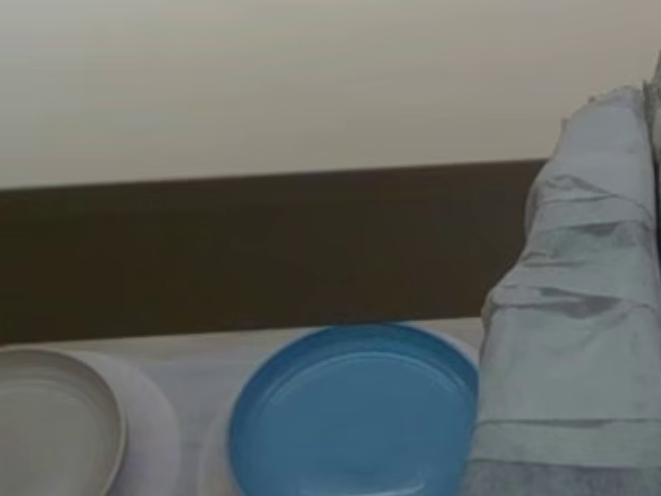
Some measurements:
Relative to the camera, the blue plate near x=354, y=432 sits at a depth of 814 mm.
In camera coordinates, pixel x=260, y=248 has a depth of 438 mm.
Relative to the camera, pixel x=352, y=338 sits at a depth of 857 mm.
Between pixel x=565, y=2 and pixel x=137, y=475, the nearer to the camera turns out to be pixel x=565, y=2.
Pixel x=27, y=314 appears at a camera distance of 478 mm.
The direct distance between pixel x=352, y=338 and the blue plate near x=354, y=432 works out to 78 mm.
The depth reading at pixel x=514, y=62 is 441 mm.
